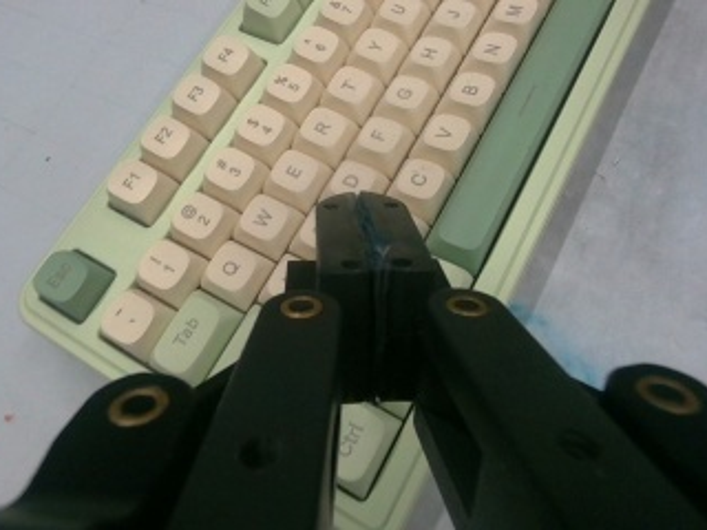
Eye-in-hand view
[INFO] the keyboard near column 305, row 142 observed depth (m): 0.160
[INFO] Euclidean point column 60, row 374–the keyboard near column 305, row 142 (m): 0.126
[INFO] point column 100, row 85 distance to camera (m): 0.228
[INFO] point column 85, row 334 depth estimate (m): 0.147
[INFO] point column 500, row 478 vs point column 60, row 374 closest: point column 500, row 478
[INFO] point column 407, row 62 camera range (m): 0.168
[INFO] point column 301, row 374 distance from viewpoint (m): 0.063
[INFO] distance between point column 502, row 250 and point column 85, row 334 (m): 0.132
